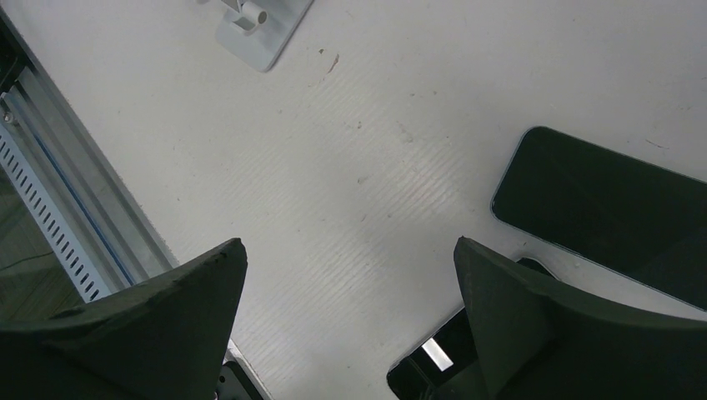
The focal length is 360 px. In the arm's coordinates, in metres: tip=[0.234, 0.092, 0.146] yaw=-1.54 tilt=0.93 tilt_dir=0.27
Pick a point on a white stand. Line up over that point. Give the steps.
White stand: at (256, 42)
Going straight down, the gripper lands at: (405, 227)
Gap right in the image ≈ -0.131 m
Gap up in the image ≈ 0.162 m
Image right, in the arm's axes = (cos(yaw), sin(yaw)) = (cos(-1.54), sin(-1.54)) = (0.031, -1.000)
Image up, in the arm's axes = (-sin(yaw), cos(yaw)) = (1.000, 0.031)
Move = gap right × image right + gap up × image up = -0.131 × (0.031, -1.000) + 0.162 × (1.000, 0.031) = (0.158, 0.136) m
Target = tip + move = (0.234, 0.092) + (0.158, 0.136) = (0.392, 0.228) m
Length of the move = √(0.158² + 0.136²) = 0.208 m
Lined up before the move (within 0.02 m)? 0.208 ≥ 0.02, so no
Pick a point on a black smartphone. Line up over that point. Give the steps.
Black smartphone: at (604, 204)
Going straight down, the gripper lands at: (405, 227)
Gap right in the image ≈ 0.133 m
Gap up in the image ≈ 0.017 m
Image right, in the arm's axes = (cos(yaw), sin(yaw)) = (cos(-1.54), sin(-1.54)) = (0.031, -1.000)
Image up, in the arm's axes = (-sin(yaw), cos(yaw)) = (1.000, 0.031)
Move = gap right × image right + gap up × image up = 0.133 × (0.031, -1.000) + 0.017 × (1.000, 0.031) = (0.021, -0.132) m
Target = tip + move = (0.234, 0.092) + (0.021, -0.132) = (0.255, -0.040) m
Length of the move = √(0.021² + (-0.132)²) = 0.134 m
Lined up before the move (within 0.02 m)? 0.134 ≥ 0.02, so no
